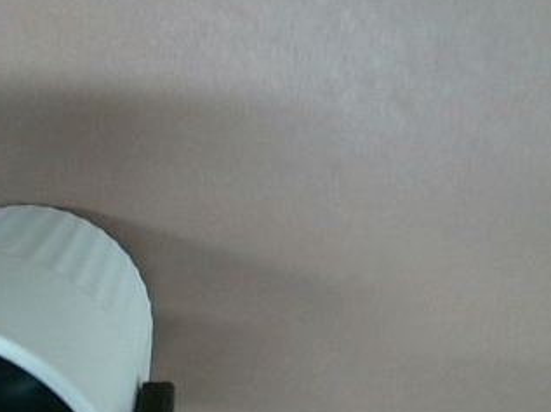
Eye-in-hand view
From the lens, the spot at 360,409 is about 22 centimeters away.
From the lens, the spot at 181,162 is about 20 centimeters away.
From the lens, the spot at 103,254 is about 18 centimeters away.
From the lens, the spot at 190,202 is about 20 centimeters away.
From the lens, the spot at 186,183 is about 20 centimeters away.
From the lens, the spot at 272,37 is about 19 centimeters away.
